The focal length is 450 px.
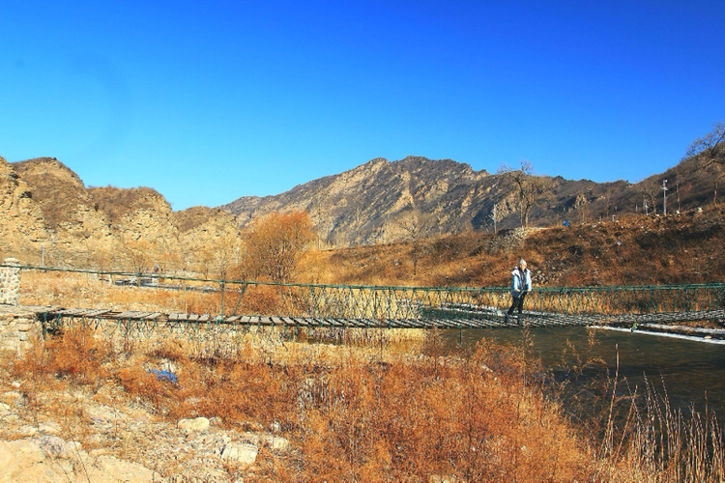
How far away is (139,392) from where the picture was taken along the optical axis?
22.4 ft

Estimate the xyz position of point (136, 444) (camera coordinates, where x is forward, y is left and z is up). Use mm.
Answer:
(4895, 2451, -2210)

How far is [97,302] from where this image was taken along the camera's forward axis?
1600 cm

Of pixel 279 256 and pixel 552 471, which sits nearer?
pixel 552 471

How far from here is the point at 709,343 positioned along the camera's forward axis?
47.2 ft

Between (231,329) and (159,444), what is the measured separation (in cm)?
668

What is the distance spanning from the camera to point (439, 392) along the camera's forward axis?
20.5 feet

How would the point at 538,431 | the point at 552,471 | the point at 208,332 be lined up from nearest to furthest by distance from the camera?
the point at 552,471
the point at 538,431
the point at 208,332

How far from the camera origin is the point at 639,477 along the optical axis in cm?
439

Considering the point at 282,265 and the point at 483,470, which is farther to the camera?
the point at 282,265

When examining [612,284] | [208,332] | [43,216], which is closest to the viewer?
[208,332]

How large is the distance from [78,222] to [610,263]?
3554cm

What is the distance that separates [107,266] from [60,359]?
25.4m

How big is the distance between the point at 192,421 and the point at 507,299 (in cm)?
2103

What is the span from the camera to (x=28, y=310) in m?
8.88

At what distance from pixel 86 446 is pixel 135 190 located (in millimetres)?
39358

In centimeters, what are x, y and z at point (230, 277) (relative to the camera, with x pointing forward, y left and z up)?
(2331, 682, -187)

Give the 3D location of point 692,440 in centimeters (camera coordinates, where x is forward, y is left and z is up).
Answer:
(515, -377, -228)

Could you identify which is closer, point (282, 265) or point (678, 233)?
point (282, 265)

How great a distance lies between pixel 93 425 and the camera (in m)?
5.29

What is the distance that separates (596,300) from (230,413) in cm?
1925

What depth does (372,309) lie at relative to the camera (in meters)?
15.8

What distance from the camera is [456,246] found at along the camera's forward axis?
1719 inches
